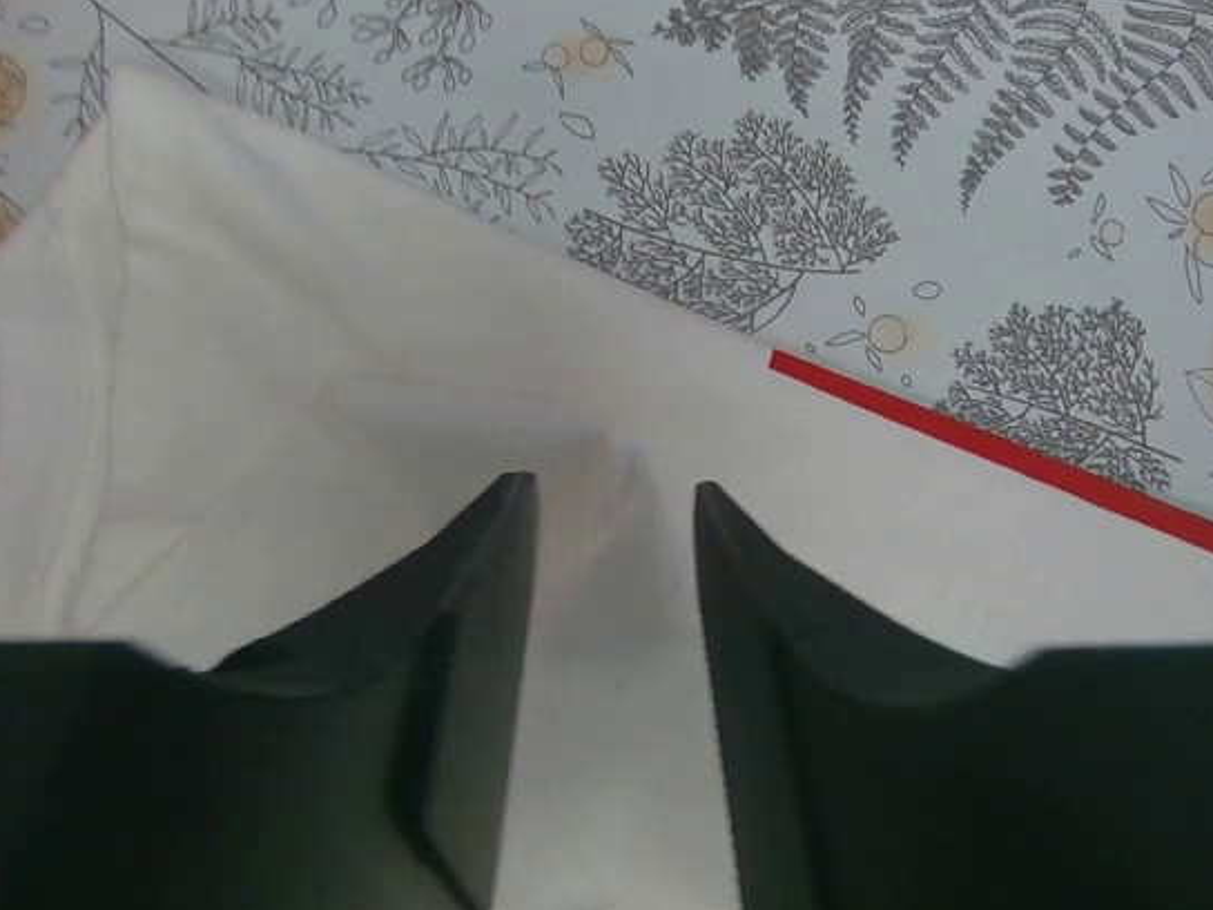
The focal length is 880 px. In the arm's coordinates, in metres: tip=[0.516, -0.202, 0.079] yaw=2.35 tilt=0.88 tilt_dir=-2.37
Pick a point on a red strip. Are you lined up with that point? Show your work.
Red strip: at (1091, 487)
Going straight down, the gripper lands at: (607, 471)
Gap right in the picture ≈ 0.114 m
Gap up in the picture ≈ -0.003 m
Picture right, in the arm's axes = (cos(yaw), sin(yaw)) = (cos(2.35), sin(2.35)) = (-0.703, 0.711)
Picture up, in the arm's axes = (-sin(yaw), cos(yaw)) = (-0.711, -0.703)
Move = gap right × picture right + gap up × picture up = 0.114 × (-0.703, 0.711) + (-0.003) × (-0.711, -0.703) = (-0.078, 0.083) m
Goal = tip + move = (0.516, -0.202) + (-0.078, 0.083) = (0.438, -0.119) m
Length of the move = √((-0.078)² + 0.083²) = 0.114 m
Lined up (within 0.02 m)? 0.114 ≥ 0.02, so no
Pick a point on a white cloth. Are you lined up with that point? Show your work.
White cloth: at (248, 331)
Going straight down, the gripper lands at: (607, 471)
Gap right in the picture ≈ -0.087 m
Gap up in the picture ≈ 0.033 m
Picture right, in the arm's axes = (cos(yaw), sin(yaw)) = (cos(2.35), sin(2.35)) = (-0.703, 0.711)
Picture up, in the arm's axes = (-sin(yaw), cos(yaw)) = (-0.711, -0.703)
Move = gap right × picture right + gap up × picture up = -0.087 × (-0.703, 0.711) + 0.033 × (-0.711, -0.703) = (0.038, -0.085) m
Goal = tip + move = (0.516, -0.202) + (0.038, -0.085) = (0.554, -0.287) m
Length of the move = √(0.038² + (-0.085)²) = 0.093 m
Lined up (within 0.02 m)? 0.093 ≥ 0.02, so no
